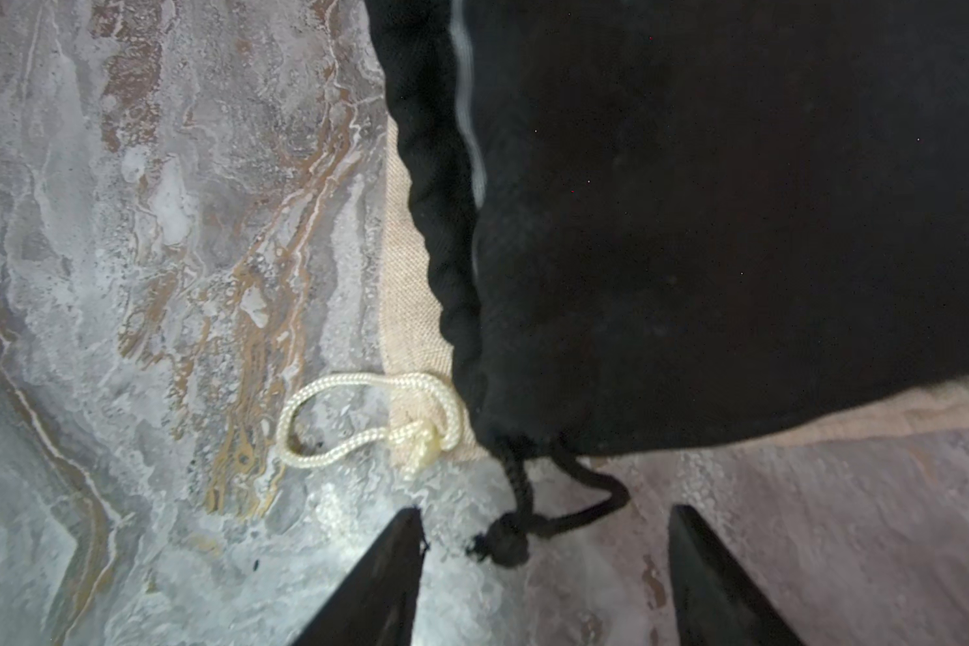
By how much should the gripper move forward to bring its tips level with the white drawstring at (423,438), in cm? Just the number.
3.9
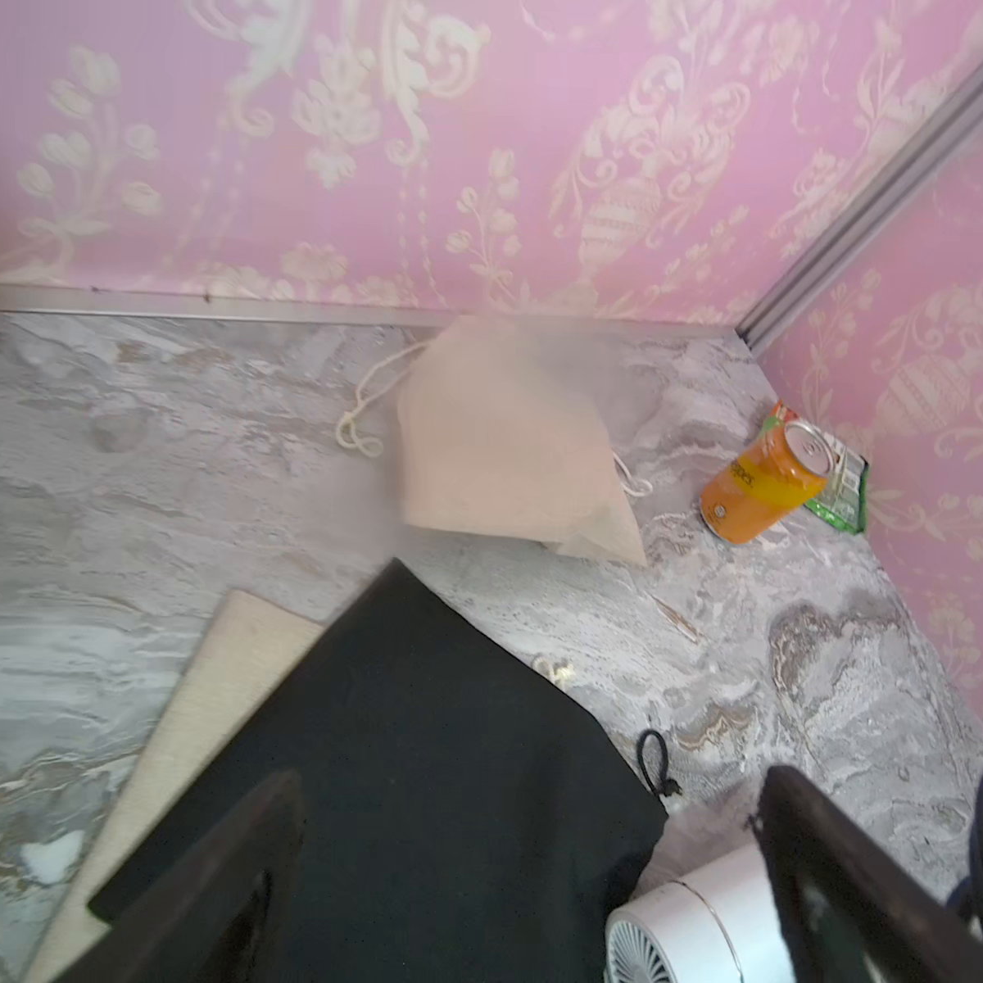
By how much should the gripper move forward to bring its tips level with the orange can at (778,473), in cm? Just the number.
35.4
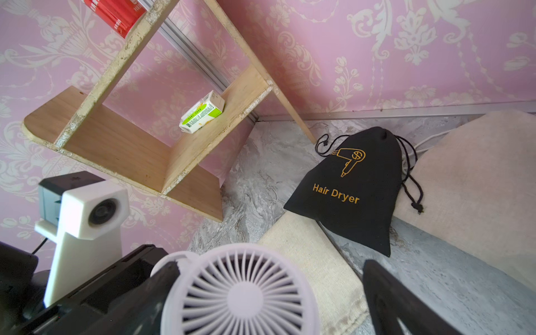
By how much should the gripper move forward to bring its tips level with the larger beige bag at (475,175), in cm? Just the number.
15.4
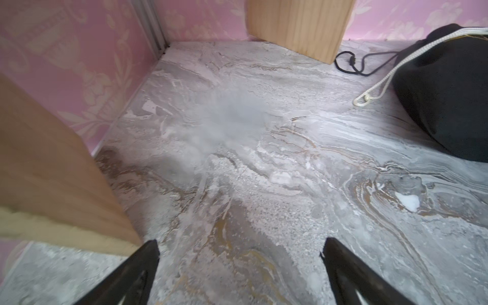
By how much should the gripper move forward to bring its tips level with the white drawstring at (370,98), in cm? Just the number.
19.3
